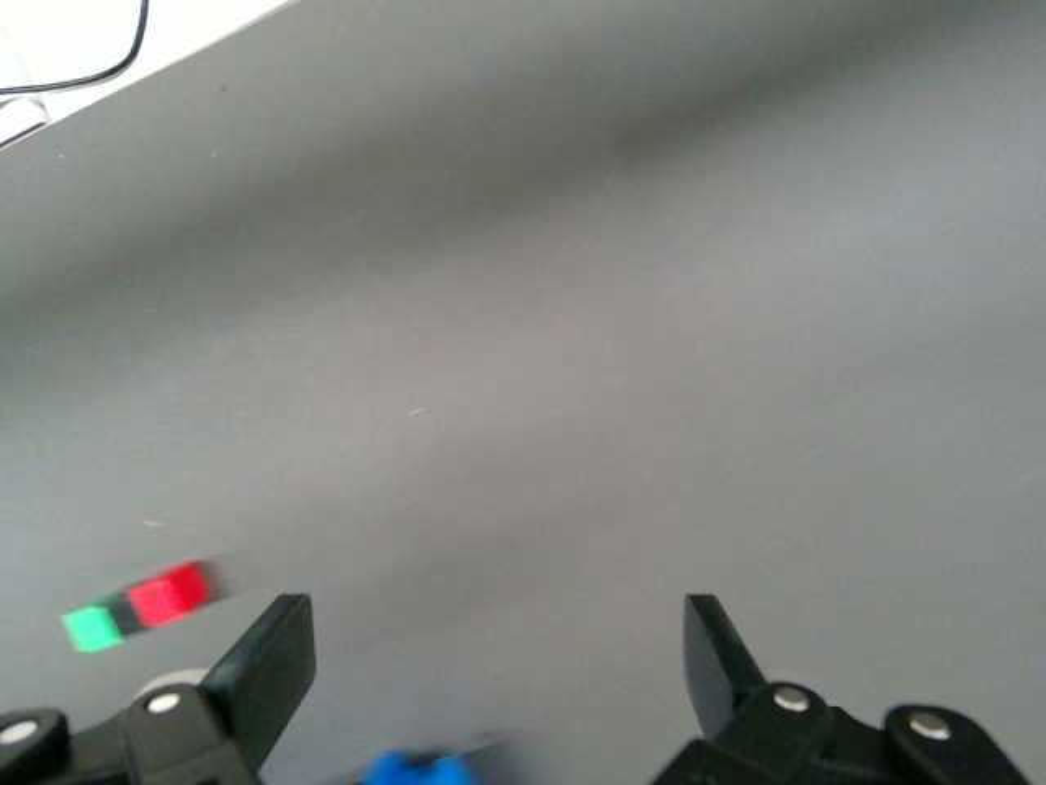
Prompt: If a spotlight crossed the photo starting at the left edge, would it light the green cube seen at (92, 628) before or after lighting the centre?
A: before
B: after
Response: A

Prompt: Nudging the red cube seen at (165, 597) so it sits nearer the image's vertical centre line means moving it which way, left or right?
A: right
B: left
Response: A

